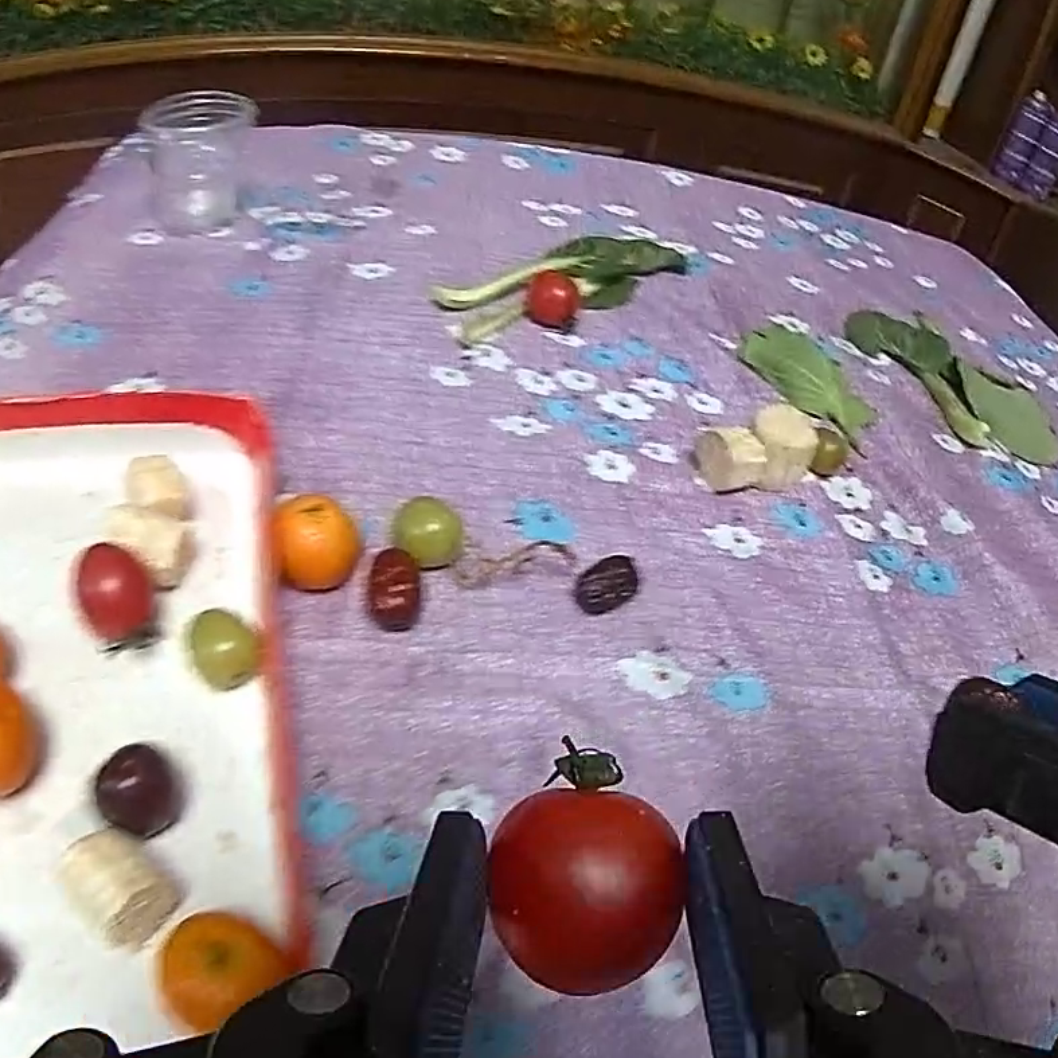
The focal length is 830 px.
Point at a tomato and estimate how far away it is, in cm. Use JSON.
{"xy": [585, 890], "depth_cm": 11.4}
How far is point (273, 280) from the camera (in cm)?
43.7
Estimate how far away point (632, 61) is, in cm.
118.3
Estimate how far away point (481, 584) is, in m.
0.315
